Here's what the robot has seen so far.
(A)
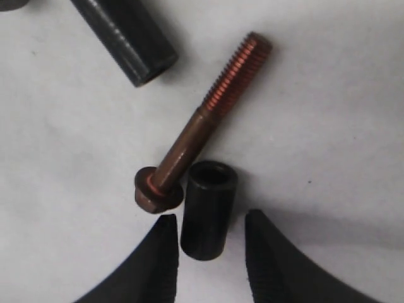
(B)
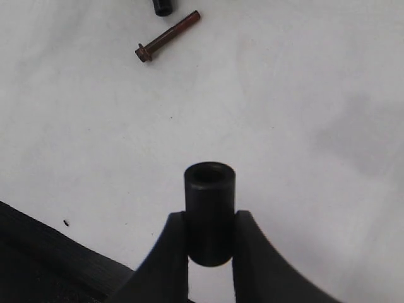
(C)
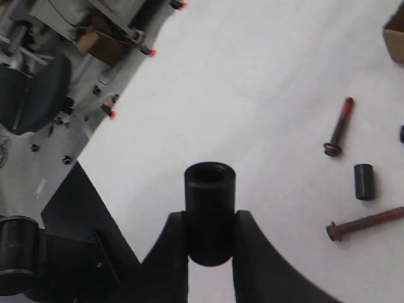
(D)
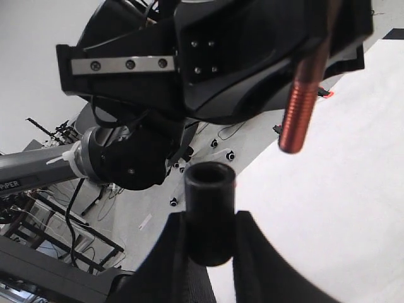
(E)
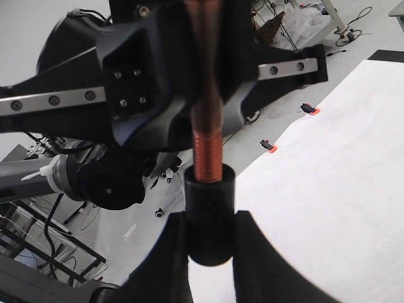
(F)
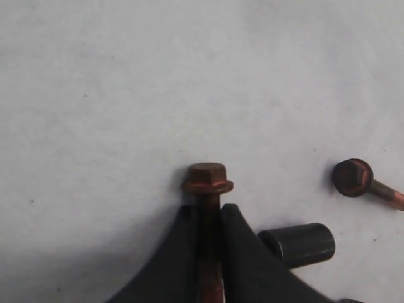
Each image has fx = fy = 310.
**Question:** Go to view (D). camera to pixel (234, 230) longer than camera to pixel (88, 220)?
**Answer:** no

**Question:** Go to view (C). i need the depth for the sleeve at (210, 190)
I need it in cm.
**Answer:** 9.9 centimetres

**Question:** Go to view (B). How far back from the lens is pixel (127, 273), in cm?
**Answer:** 31.9 centimetres

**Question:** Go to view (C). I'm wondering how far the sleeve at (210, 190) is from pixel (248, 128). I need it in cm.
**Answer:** 33.0 centimetres

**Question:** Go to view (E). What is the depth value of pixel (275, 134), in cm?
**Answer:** 215.0 centimetres

